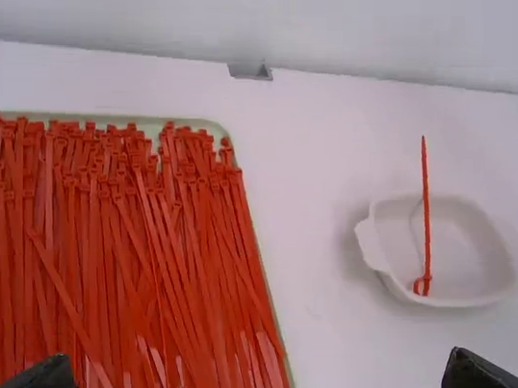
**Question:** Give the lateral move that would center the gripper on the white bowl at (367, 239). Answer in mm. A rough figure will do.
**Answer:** Right: 114 millimetres

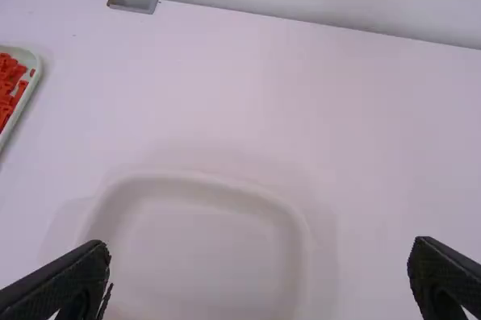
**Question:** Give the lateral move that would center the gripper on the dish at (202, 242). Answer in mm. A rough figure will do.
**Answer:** Left: 54 millimetres

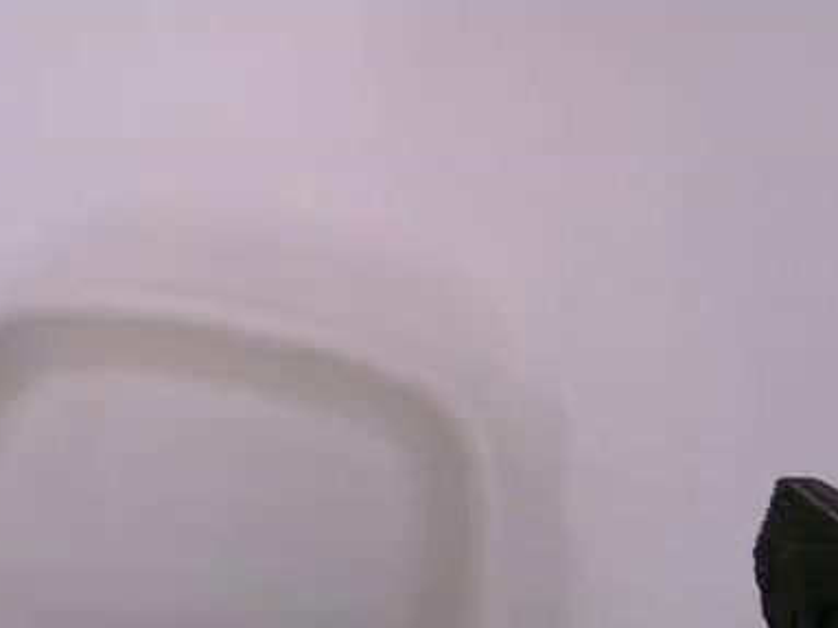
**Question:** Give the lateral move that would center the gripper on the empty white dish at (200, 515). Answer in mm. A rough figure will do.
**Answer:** Left: 54 millimetres

